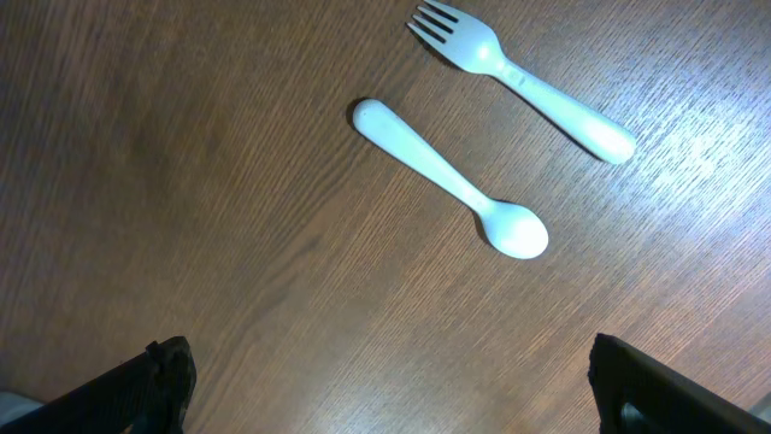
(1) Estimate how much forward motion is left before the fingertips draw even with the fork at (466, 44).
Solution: 6.5 inches.
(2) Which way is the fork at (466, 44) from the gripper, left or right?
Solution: Right.
